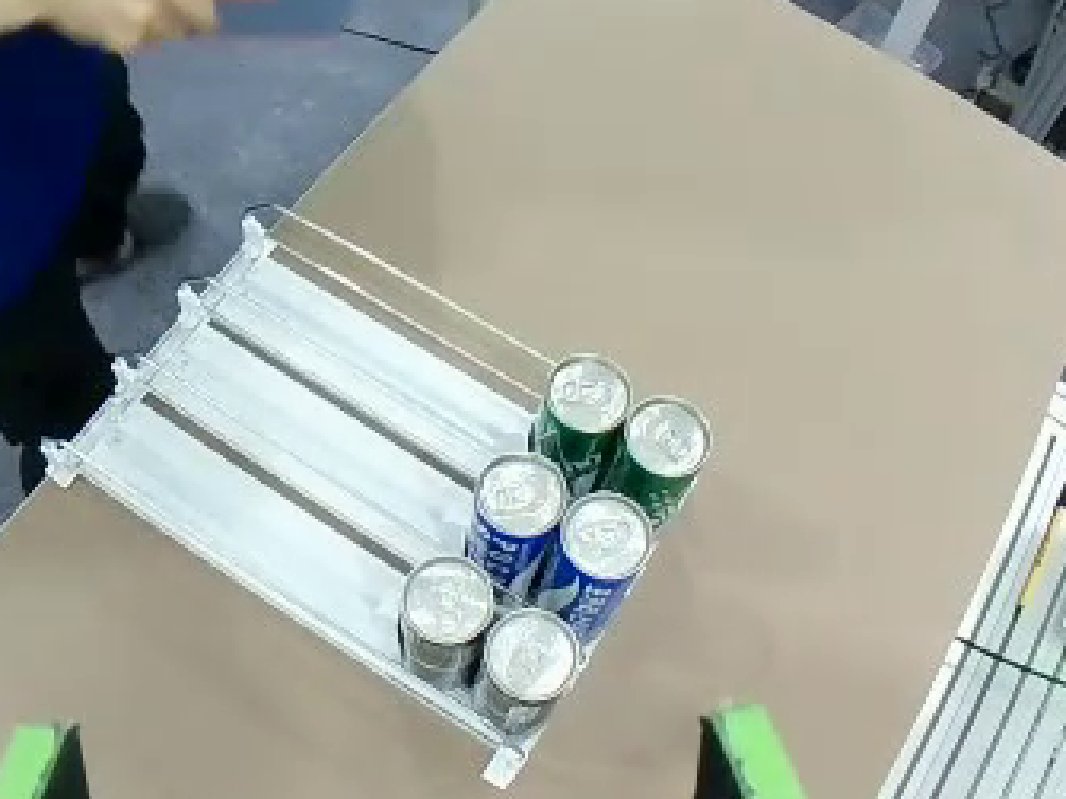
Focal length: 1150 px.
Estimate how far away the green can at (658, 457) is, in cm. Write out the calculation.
Actual span ≈ 4.8 cm
Edges: (621, 439), (695, 476)
Span in the image = √((695 − 621)² + (476 − 439)²) = 83 px
Distance from the camera = focal length × actual span / span in the image = 1150 × 4.8 / 83 = 66.5 cm
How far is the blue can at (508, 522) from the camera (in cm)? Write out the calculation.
Actual span ≈ 4.5 cm
Edges: (475, 513), (555, 536)
Span in the image = √((555 − 475)² + (536 − 513)²) = 83 px
Distance from the camera = focal length × actual span / span in the image = 1150 × 4.5 / 83 = 62.3 cm
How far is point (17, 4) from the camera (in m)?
0.606
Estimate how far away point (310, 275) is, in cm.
85.7
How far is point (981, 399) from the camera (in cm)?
82.3
